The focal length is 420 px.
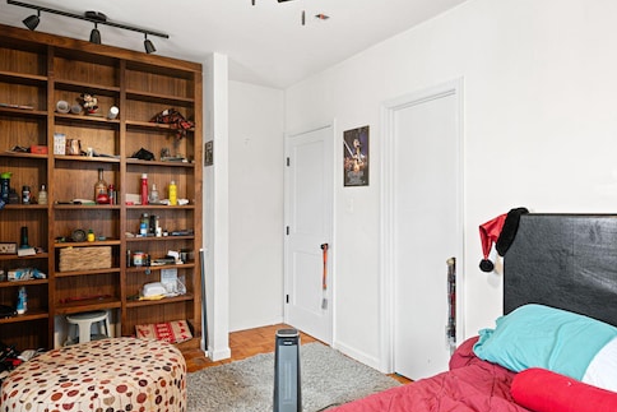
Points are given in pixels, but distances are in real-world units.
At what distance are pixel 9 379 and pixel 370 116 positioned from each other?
9.57ft

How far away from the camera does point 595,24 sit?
2072mm

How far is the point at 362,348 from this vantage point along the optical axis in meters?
3.49

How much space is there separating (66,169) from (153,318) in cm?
150

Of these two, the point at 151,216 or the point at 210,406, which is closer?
the point at 210,406

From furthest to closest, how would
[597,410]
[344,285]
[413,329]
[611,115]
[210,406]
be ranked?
[344,285] > [413,329] > [210,406] > [611,115] > [597,410]

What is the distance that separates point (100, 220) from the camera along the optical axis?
362 centimetres

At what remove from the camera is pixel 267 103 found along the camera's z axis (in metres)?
4.56

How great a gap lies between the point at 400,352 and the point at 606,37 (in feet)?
7.66

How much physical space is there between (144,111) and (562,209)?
338cm

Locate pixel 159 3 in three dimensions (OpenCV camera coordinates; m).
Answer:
(-0.95, -1.29, 2.75)

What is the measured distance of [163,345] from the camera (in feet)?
8.29

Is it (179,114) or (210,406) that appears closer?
(210,406)

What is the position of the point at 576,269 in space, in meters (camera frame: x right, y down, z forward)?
(1.28, 0.31, 2.01)

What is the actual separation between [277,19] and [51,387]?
2578 millimetres

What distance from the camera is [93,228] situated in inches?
141

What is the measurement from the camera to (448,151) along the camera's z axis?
112 inches

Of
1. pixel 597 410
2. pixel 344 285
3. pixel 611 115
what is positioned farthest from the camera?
pixel 344 285

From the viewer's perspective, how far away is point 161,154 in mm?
3887

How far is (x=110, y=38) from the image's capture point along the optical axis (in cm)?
330

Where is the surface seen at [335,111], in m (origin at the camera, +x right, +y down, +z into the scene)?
(0.25, -0.84, 3.86)

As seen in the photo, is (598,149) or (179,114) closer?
(598,149)

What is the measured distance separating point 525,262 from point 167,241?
9.82ft
